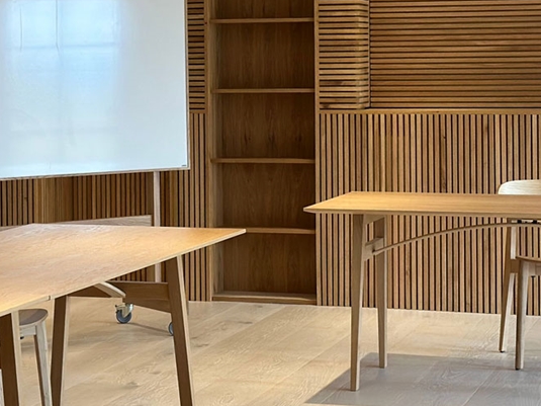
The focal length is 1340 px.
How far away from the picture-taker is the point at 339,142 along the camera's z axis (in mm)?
7808

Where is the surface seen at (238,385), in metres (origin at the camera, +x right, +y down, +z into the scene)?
(-0.14, 0.80, 5.93)

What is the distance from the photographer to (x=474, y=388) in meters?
5.85

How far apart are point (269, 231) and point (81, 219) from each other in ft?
4.25

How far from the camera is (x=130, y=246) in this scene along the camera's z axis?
469 cm

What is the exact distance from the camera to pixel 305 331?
7186 millimetres

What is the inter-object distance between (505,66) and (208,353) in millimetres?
2621

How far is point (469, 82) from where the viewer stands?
314 inches

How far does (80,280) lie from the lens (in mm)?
3936

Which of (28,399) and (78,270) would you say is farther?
(28,399)

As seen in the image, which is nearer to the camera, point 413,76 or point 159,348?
point 159,348

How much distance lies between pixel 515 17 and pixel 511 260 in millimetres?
2005

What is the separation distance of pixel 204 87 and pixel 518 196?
253 cm

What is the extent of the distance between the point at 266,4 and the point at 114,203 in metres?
1.56

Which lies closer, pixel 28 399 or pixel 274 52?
pixel 28 399

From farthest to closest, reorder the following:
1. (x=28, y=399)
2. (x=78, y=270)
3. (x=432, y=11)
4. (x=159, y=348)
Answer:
(x=432, y=11), (x=159, y=348), (x=28, y=399), (x=78, y=270)

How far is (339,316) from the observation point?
25.0 feet

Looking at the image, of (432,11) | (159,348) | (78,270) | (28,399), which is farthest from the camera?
(432,11)

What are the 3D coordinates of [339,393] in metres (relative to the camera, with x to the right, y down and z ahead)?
(0.29, 0.82, 5.77)

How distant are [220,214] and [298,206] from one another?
1.64 ft

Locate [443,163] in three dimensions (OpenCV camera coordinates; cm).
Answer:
(98, -22, 767)

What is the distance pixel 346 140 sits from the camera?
7.79 m

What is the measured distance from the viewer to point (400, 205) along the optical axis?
5858mm
